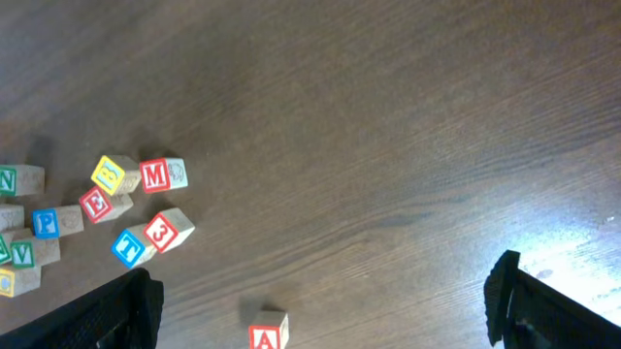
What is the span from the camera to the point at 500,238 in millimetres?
281

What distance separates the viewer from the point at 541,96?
0.885 feet

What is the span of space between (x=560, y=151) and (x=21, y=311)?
0.613m

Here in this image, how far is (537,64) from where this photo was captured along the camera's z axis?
0.269 metres

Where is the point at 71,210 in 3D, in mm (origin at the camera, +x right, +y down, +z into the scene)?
(-265, 42, 349)

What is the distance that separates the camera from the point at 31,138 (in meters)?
0.370

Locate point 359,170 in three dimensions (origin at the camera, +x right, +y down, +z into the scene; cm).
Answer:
(4.9, -0.3, 30.1)

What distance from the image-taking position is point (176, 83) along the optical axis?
1.090 feet

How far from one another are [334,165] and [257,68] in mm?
124

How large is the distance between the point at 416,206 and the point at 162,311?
249mm

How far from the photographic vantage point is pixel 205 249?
1.101ft

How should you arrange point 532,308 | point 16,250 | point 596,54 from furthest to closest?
point 16,250 → point 596,54 → point 532,308

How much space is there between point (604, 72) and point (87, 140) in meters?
0.509

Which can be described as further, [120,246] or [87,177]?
[87,177]

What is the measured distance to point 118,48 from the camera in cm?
34.3

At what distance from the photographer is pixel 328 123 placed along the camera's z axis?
11.99 inches

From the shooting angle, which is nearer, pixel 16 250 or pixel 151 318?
pixel 151 318
